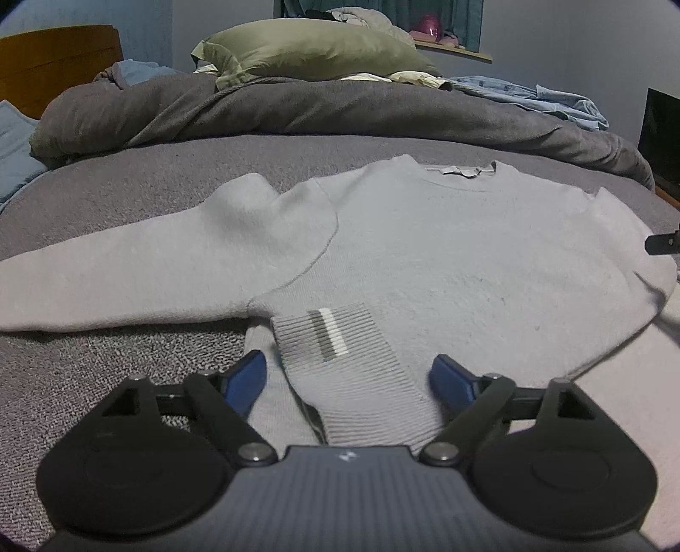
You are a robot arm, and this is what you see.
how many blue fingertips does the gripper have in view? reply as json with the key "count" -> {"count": 2}
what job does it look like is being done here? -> folding a sweater
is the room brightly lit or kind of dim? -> kind of dim
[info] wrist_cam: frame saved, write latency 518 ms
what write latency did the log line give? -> 518 ms
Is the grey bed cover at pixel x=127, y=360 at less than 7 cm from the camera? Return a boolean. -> False
